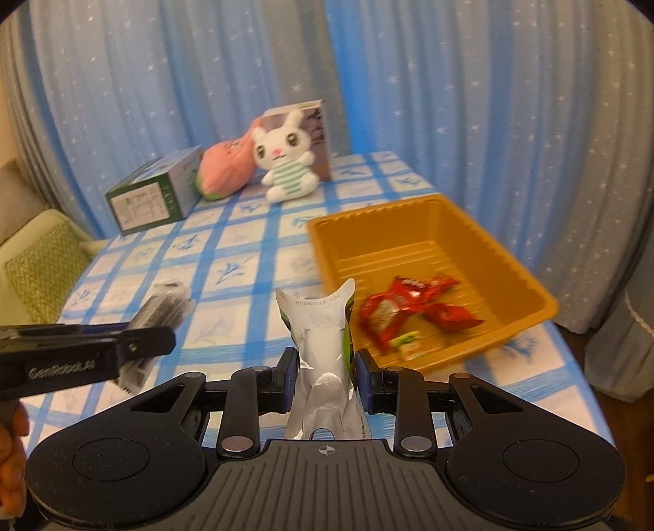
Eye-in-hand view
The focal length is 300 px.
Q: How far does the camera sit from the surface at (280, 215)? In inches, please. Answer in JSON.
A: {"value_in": 23.0}
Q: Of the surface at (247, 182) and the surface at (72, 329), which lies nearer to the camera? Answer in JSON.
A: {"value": "surface at (72, 329)"}
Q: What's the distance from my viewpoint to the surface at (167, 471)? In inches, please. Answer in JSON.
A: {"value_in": 1.8}
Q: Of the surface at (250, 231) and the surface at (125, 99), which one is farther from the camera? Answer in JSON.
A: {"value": "surface at (125, 99)"}
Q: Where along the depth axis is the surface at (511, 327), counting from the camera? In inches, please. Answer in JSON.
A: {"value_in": 9.2}
